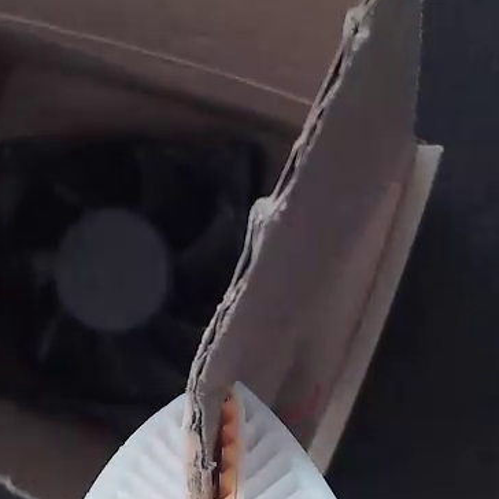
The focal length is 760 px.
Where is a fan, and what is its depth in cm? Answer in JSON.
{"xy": [117, 233], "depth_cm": 25.0}
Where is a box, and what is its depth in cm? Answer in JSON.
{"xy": [7, 39], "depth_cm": 23.5}
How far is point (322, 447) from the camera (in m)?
0.189
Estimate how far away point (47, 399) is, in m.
0.266
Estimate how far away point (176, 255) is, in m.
0.248
